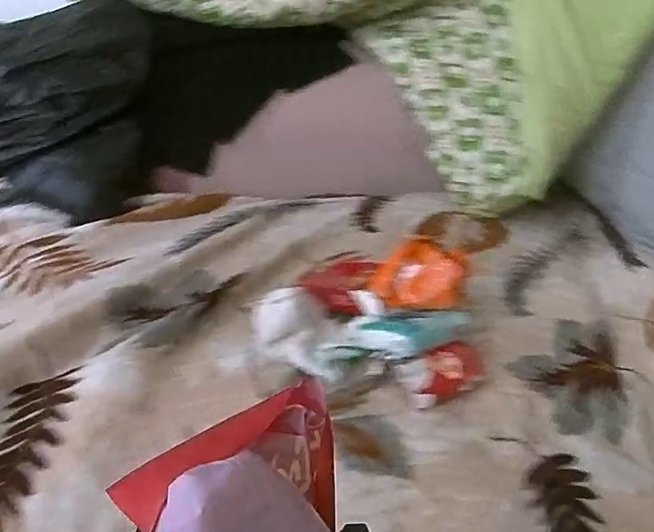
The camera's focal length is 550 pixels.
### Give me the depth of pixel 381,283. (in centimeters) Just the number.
42.6

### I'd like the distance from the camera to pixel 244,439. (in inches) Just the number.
4.5

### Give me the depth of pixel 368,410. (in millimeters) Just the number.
386

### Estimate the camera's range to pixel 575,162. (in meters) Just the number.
0.730

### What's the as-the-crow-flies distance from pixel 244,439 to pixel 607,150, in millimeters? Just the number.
727

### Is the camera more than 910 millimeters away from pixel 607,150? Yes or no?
no

